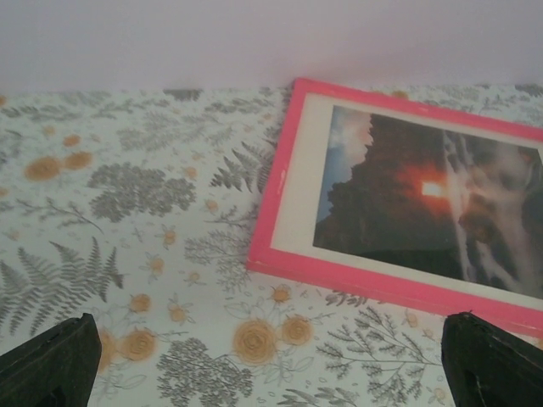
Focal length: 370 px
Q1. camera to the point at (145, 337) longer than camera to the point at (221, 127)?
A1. no

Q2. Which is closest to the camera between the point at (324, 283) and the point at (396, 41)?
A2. point at (324, 283)

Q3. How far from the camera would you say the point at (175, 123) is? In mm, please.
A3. 507

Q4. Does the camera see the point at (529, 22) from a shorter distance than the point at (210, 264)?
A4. no

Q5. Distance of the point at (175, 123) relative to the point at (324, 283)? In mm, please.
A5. 299

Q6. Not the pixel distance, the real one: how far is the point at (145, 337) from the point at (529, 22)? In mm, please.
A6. 691

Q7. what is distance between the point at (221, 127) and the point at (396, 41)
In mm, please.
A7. 296

